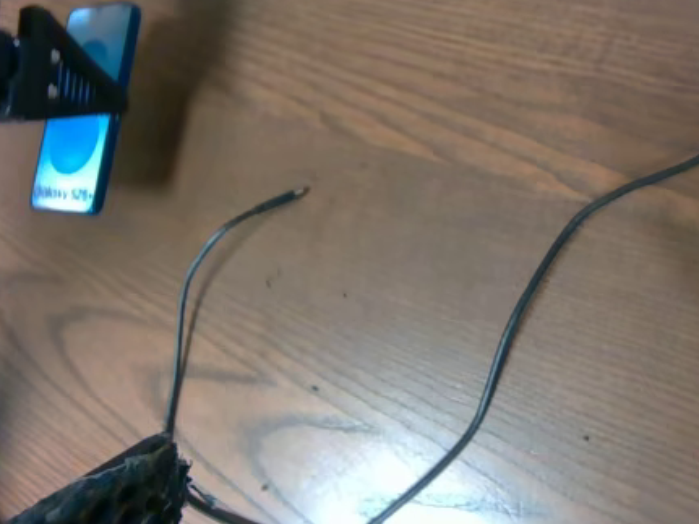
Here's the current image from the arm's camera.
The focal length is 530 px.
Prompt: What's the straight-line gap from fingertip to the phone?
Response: about 39.1 cm

